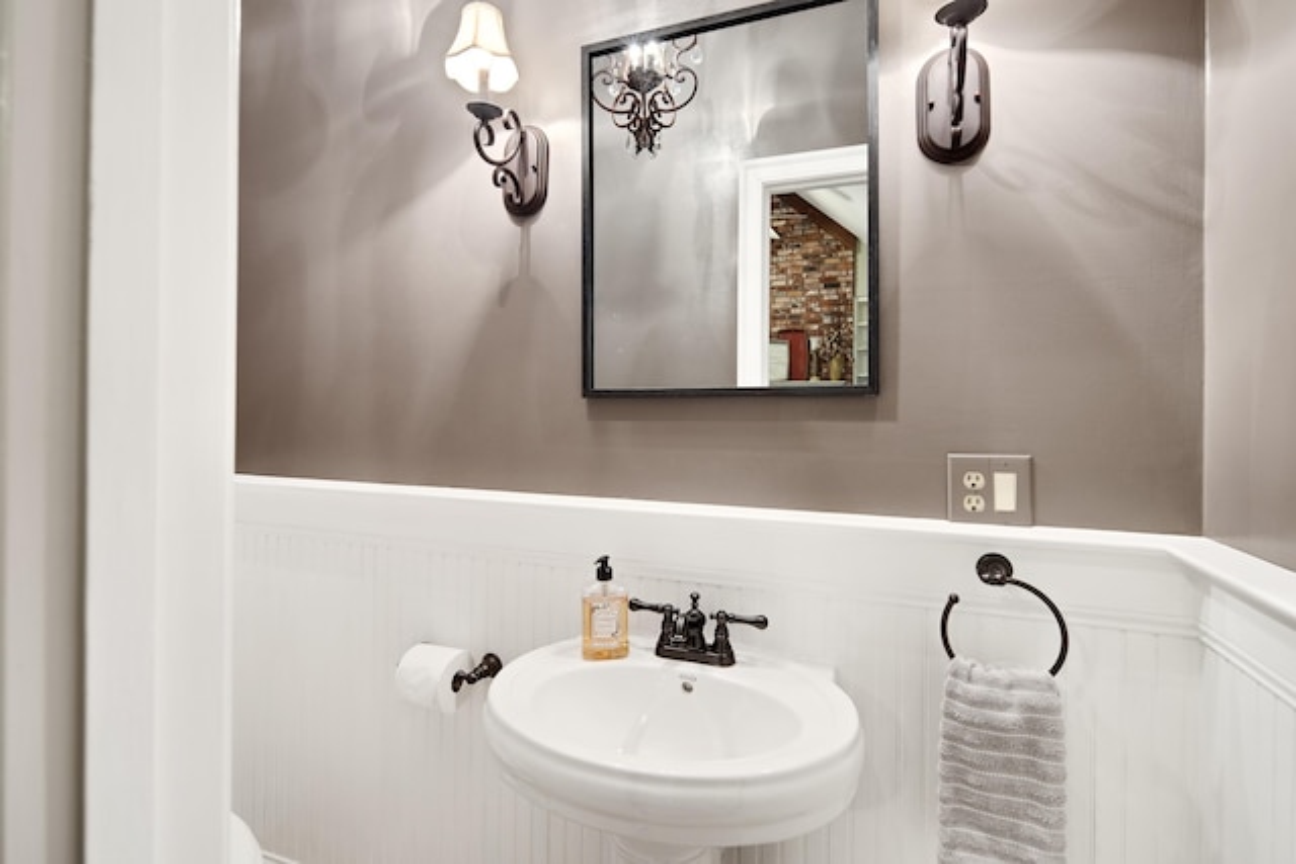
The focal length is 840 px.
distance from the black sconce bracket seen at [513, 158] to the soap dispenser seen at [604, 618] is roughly 0.8 m
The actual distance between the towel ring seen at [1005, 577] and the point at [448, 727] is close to 1.0 m.
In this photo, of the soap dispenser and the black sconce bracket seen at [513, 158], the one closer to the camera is the soap dispenser.
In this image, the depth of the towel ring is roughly 1.1 m.
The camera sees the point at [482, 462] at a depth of 1.6 m.
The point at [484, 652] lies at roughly 1.5 m from the camera.
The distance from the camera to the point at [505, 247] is 1.5 m.
